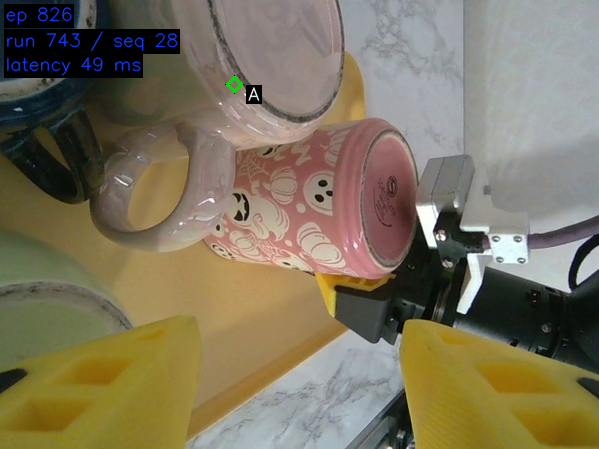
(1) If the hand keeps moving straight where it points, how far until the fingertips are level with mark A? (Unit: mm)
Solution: 50
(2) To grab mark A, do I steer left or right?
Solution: left
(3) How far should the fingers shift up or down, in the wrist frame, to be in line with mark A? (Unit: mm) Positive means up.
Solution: 54
